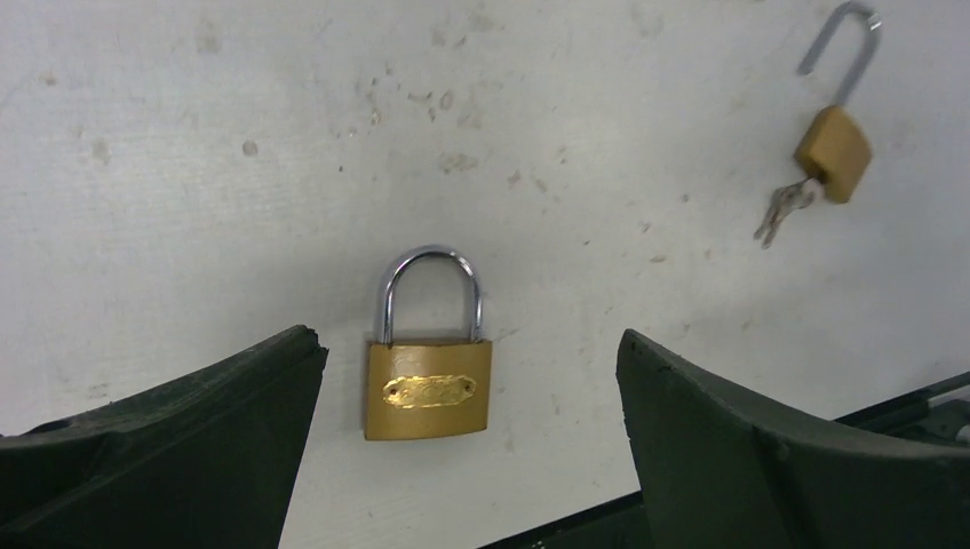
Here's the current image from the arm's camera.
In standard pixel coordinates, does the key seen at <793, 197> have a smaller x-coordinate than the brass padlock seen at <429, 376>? No.
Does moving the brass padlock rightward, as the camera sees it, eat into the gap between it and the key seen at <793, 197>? Yes.
